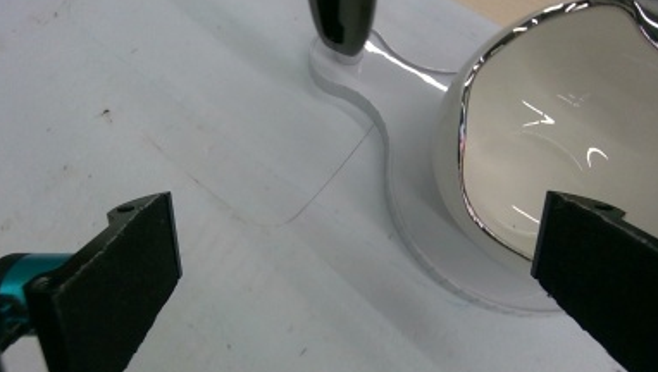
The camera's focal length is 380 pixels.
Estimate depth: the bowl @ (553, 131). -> Its depth is about 23.1 centimeters.
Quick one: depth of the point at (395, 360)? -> 21.9 centimeters or so.
